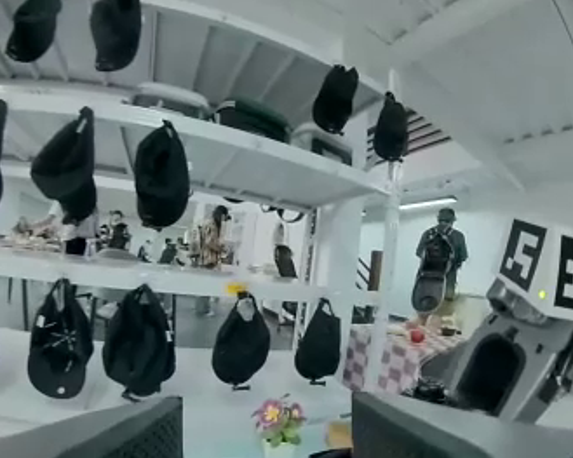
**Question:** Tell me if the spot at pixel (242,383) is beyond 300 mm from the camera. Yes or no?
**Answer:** yes

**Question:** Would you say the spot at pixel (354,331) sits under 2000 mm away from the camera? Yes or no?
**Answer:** yes

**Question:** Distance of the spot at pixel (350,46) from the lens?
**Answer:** 1662 mm

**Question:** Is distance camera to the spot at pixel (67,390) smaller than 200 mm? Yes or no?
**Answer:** no

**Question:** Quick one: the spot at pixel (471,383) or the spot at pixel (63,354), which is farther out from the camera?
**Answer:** the spot at pixel (63,354)

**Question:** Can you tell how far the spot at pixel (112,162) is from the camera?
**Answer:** 962 mm

